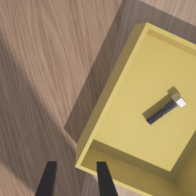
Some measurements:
Could you estimate how far the bin near x=181, y=135 is from the fingertips of the gripper? Reply in plain English.
Right now, the bin near x=181, y=135 is 23.3 cm from the gripper tips.
What side-to-side motion aligns the claw with the bolt near x=167, y=108? Reply in plain English.
The left-right offset of the bolt near x=167, y=108 with respect to the end effector is 12.4 cm right.
